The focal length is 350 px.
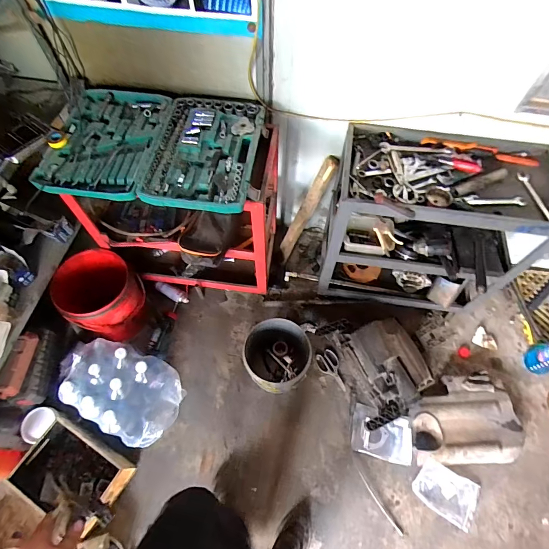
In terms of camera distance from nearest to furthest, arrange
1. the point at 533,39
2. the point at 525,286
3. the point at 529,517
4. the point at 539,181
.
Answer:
the point at 533,39, the point at 539,181, the point at 529,517, the point at 525,286

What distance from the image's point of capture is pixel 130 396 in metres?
1.15

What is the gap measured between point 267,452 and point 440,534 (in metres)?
0.63

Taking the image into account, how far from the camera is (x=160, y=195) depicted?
0.95 metres

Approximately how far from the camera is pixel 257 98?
117.5 cm

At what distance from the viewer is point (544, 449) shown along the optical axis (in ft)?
4.08

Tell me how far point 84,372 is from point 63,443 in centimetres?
25.7

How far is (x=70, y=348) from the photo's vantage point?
1.33m

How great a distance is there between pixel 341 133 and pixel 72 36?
3.039 feet

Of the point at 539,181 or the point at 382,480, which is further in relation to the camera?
the point at 382,480

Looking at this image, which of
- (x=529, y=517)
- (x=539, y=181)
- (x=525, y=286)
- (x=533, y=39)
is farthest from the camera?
(x=525, y=286)

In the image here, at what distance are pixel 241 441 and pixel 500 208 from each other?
46.54 inches

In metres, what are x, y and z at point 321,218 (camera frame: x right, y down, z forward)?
(0.222, -0.262, 1.620)

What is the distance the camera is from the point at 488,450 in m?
1.23

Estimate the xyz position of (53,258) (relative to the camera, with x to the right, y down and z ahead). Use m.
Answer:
(-0.749, -0.053, 1.168)

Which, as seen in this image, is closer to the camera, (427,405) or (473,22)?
(473,22)

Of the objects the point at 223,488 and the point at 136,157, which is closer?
the point at 136,157

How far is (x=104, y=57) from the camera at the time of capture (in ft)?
3.71

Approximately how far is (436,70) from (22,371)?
1603 mm

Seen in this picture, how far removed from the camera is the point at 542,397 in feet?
4.31

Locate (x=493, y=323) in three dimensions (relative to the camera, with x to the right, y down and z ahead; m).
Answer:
(0.944, 0.210, 1.486)

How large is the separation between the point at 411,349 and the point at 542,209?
0.63 meters

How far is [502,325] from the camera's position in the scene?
58.36 inches
